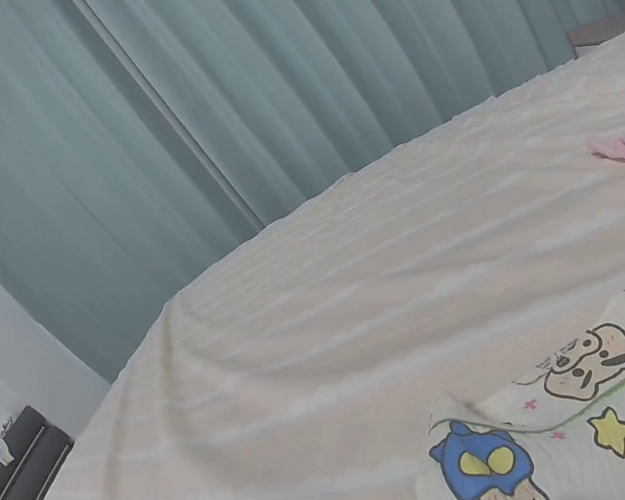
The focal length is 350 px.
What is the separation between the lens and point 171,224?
1.497 meters

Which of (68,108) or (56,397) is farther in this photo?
(56,397)

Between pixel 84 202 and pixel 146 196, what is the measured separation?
341 mm

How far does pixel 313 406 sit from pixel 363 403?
0.165 feet

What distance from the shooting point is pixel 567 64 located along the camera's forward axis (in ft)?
2.216

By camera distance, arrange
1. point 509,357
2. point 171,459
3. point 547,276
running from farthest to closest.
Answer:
point 171,459
point 547,276
point 509,357

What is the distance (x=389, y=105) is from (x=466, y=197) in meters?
0.870

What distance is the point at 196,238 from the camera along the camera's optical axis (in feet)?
4.961

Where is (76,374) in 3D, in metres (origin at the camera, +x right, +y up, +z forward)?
(-1.525, -0.696, 1.920)

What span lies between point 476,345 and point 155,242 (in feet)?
5.167

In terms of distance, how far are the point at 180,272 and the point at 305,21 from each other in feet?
3.734

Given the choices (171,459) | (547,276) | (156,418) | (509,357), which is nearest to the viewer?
(509,357)

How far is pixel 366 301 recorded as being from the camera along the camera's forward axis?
34.3 cm

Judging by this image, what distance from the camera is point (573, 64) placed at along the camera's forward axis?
0.653 meters

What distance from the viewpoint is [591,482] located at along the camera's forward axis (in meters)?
0.087

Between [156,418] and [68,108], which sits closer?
[156,418]

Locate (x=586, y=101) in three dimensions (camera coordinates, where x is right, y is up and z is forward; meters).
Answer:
(0.394, 0.248, 0.427)

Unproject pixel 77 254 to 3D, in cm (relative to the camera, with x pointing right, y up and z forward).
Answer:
(-118.3, 2.9, 162.8)

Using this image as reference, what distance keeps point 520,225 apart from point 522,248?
0.039 m

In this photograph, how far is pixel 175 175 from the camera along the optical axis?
1.392 m

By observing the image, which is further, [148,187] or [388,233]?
[148,187]

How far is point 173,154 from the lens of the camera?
4.441 ft

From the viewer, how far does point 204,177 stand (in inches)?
54.32
